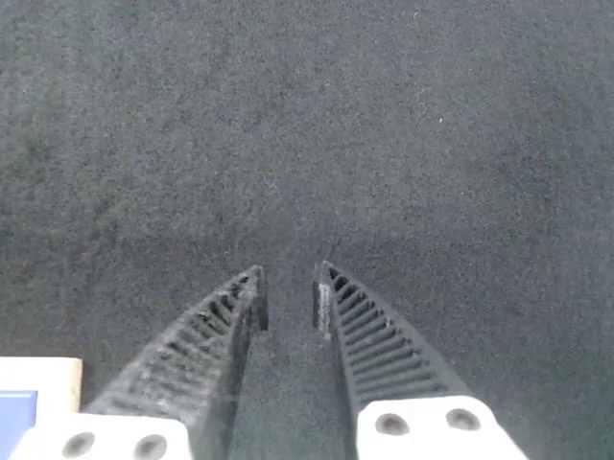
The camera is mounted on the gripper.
Along the camera's viewing axis, the black table located at column 384, row 115 is 7 inches out.
From the viewpoint of this photo, point column 521, row 189 is 7 inches away.
From the lens, point column 81, row 350 is about 6 inches away.
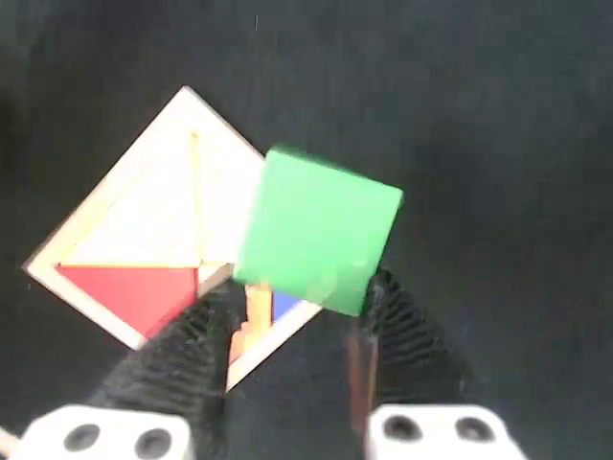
Along the camera's viewing axis, point column 565, row 296 is 9 inches out.
From the viewpoint of this photo, the green square located at column 318, row 231 is 5 inches away.
From the lens, point column 230, row 20 is about 7 inches away.
